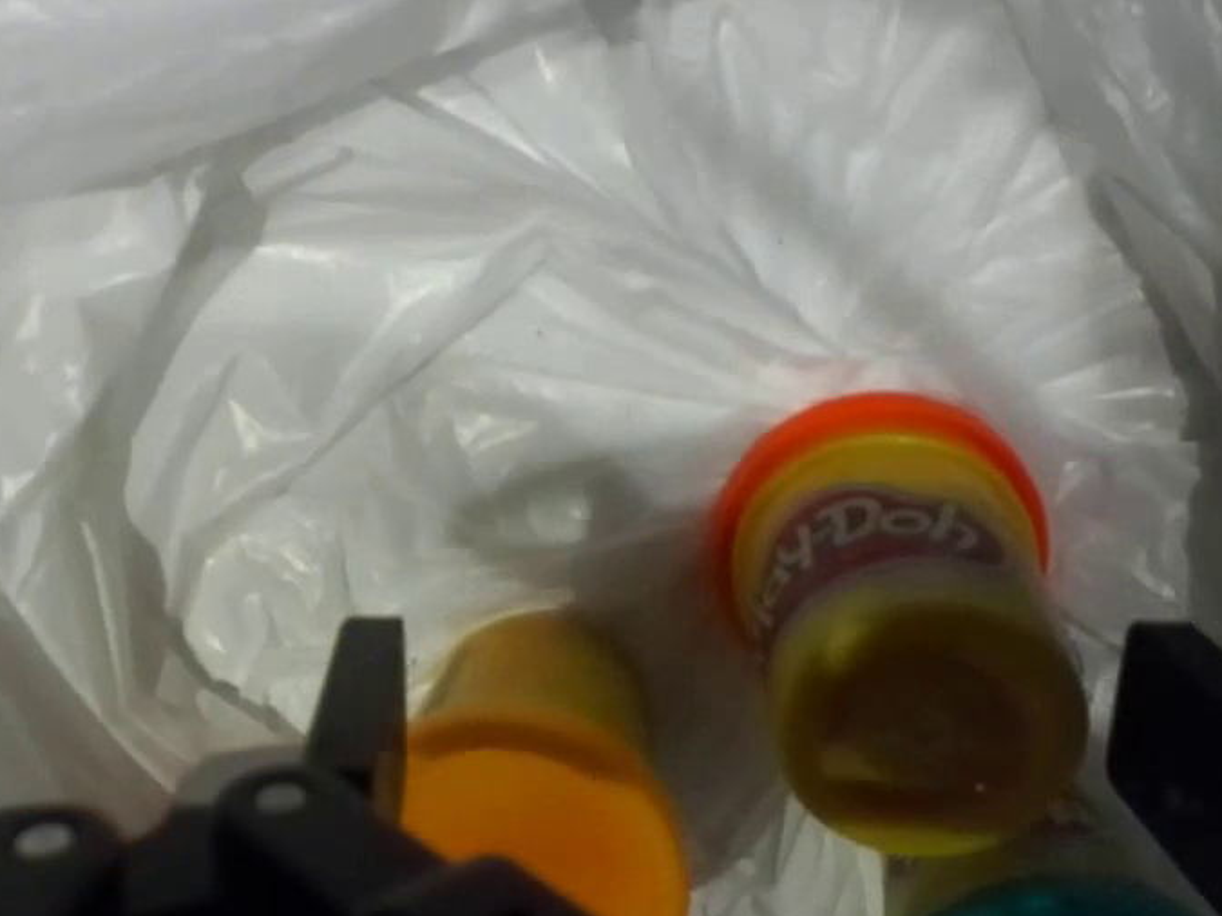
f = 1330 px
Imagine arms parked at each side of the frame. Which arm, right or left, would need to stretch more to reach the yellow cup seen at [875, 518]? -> Left.
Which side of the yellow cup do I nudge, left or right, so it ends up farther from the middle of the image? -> Left.
